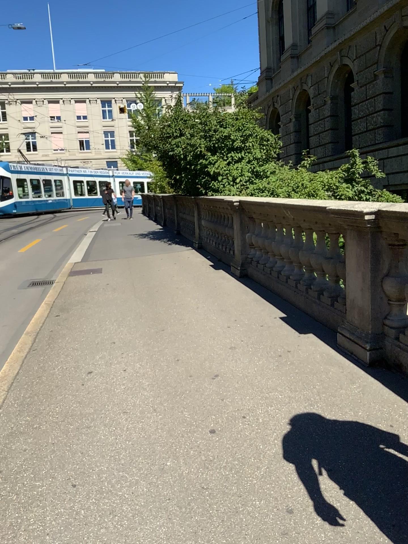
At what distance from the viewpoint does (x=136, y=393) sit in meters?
2.95

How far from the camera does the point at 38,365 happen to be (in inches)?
138

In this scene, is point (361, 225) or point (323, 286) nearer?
point (361, 225)

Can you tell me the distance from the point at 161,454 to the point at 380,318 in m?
1.68

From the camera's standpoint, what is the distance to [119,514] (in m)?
1.87

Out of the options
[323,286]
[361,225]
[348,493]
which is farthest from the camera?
[323,286]

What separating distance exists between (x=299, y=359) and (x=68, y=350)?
1.89m

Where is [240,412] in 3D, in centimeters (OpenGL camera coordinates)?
(20, -81, -261)

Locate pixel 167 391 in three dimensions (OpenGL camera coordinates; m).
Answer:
(-0.24, -0.78, -2.94)

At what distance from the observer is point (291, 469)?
206 cm

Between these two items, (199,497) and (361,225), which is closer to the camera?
(199,497)

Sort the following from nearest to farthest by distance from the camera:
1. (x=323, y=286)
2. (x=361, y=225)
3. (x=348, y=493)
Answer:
(x=348, y=493) < (x=361, y=225) < (x=323, y=286)

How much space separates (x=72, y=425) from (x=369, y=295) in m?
2.05

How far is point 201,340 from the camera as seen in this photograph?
12.6ft

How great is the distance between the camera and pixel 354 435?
7.53 ft

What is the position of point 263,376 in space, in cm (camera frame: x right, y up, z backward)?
(39, -71, -305)

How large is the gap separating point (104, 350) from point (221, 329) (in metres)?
1.05

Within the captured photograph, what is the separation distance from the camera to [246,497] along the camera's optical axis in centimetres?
191

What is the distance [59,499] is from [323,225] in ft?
9.26

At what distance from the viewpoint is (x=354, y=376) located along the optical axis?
9.66 ft

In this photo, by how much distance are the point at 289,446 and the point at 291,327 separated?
1.87 meters

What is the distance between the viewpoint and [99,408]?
278cm
